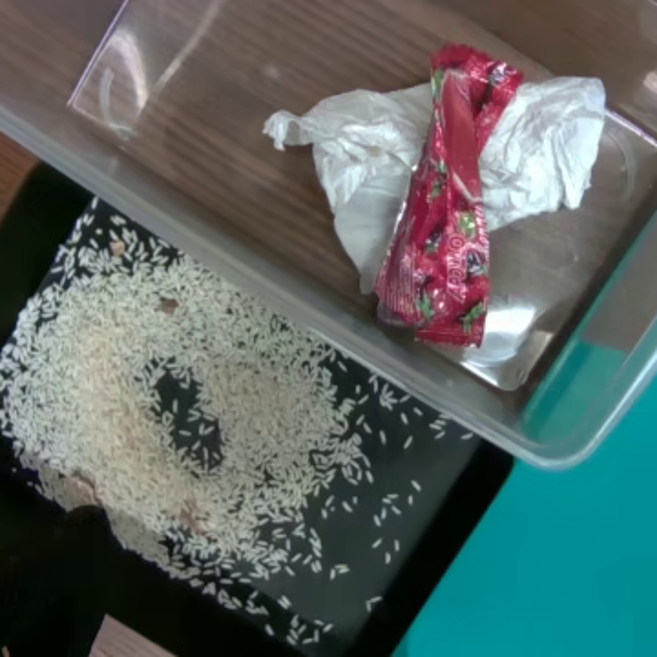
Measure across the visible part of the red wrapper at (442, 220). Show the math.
Real span ≈ 13.1 cm
Edges: (424, 339), (468, 49)
Span in the image = sqrt((468 - 424)^2 + (339 - 49)^2) = 293 px
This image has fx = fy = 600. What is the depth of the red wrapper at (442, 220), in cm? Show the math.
Depth = focal length * real span / span in the image = 600 * 13.1 / 293 = 26.8 cm
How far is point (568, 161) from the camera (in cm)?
27.5
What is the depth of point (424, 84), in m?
0.287
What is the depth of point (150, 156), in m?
0.316
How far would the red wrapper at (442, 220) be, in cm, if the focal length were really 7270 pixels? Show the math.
Depth = focal length * real span / span in the image = 7270 * 13.1 / 293 = 325.0 cm
